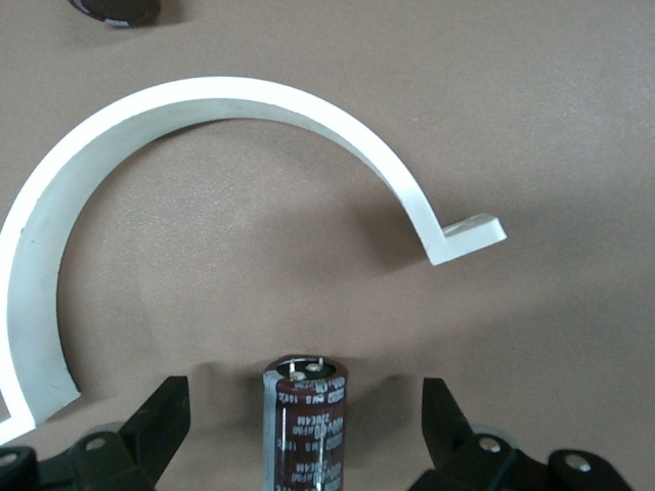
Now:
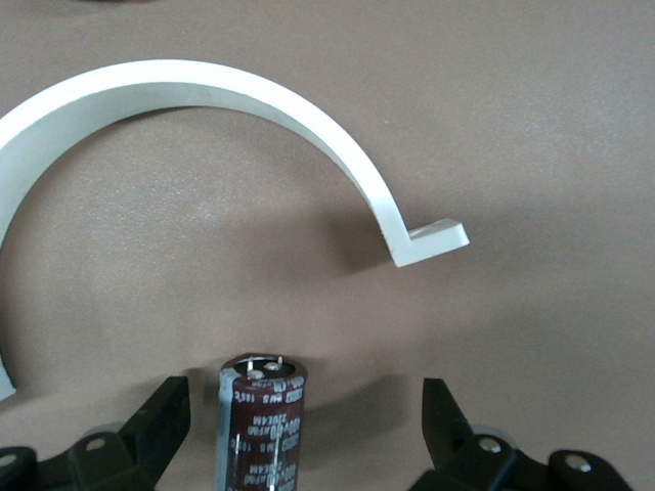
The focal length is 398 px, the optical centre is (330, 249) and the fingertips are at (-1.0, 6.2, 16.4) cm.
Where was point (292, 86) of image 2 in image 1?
[318, 92]
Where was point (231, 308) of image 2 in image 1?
[272, 311]
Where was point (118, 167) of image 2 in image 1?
[159, 182]
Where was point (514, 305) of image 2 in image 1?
[558, 298]
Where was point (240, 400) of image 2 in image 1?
[283, 401]
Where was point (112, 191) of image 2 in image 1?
[155, 206]
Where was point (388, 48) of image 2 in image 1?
[413, 45]
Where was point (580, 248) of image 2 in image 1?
[629, 235]
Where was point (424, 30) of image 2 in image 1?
[449, 22]
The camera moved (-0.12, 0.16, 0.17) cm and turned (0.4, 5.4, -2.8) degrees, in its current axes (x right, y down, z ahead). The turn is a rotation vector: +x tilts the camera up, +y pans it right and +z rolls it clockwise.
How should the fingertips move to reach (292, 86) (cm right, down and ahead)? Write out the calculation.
Match in image 1: (318, 92)
Lens distortion: small
Corrected for the turn = (318, 92) rotated by (-0.4, -5.4, 2.8) degrees = (288, 93)
Disparity in y = 93 − 86 = 7 px, too small to triangulate
Estimated depth ≈ 14.7 cm
Right of the camera = (x − centre x) × depth ÷ focal length = (292 − 330) × 14.7 ÷ 398 = -1.4 cm
Down from the camera = (y − centre y) × depth ÷ focal length = (86 − 249) × 14.7 ÷ 398 = -6.0 cm
Offset = (right, down, depth) − fingertips = (-1.4, -6.0, 14.7) − (-1.0, 6.2, 16.4) = (-0.4, -12.2, -1.7) cm
Between the fingers? no
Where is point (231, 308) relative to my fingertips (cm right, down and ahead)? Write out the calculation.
Match in image 1: (272, 311)
Lens distortion: small
Corrected for the turn = (272, 311) rotated by (-0.4, -5.4, 2.8) degrees = (230, 311)
Disparity in y = 311 − 308 = 3 px, too small to triangulate
Estimated depth ≈ 15.2 cm
Right of the camera = (x − centre x) × depth ÷ focal length = (231 − 330) × 15.2 ÷ 398 = -3.8 cm
Down from the camera = (y − centre y) × depth ÷ focal length = (308 − 249) × 15.2 ÷ 398 = 2.3 cm
Offset = (right, down, depth) − fingertips = (-3.8, 2.3, 15.2) − (-1.0, 6.2, 16.4) = (-2.8, -3.9, -1.2) cm
Between the fingers? no
